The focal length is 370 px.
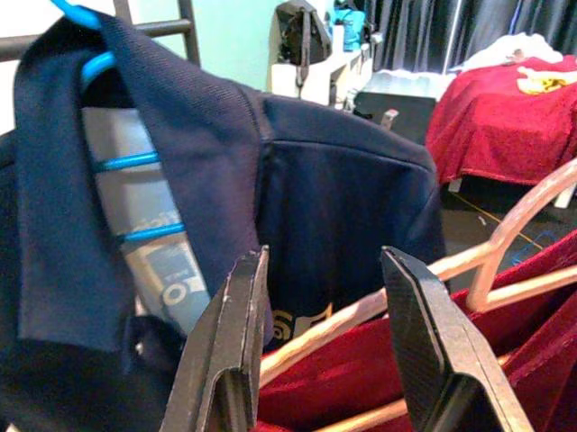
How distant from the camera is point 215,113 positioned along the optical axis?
0.589ft

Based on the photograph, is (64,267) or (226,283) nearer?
(226,283)

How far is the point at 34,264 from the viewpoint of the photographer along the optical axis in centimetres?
17.6

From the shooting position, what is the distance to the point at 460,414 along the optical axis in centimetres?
6.8

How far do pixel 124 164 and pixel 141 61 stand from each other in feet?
0.182

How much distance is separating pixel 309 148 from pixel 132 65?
0.095 meters

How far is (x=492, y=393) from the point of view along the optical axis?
0.207ft

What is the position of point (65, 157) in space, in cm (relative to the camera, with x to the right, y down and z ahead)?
(-10.6, -2.4, 17.2)

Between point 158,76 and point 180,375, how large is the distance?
0.144 m

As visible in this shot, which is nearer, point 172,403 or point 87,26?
point 172,403

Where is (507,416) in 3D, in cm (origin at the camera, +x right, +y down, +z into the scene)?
(3.7, 3.5, 6.1)

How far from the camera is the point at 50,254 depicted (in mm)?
178

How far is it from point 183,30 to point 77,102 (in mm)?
299

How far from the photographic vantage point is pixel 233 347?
0.070m

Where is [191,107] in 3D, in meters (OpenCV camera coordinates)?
(-0.047, -0.049, 0.175)

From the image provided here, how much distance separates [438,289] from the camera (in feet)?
0.281

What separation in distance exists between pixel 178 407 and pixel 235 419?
13 mm

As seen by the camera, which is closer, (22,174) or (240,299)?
(240,299)

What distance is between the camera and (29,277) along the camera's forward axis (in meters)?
0.176

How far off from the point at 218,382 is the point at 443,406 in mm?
44

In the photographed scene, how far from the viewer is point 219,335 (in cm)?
7.4
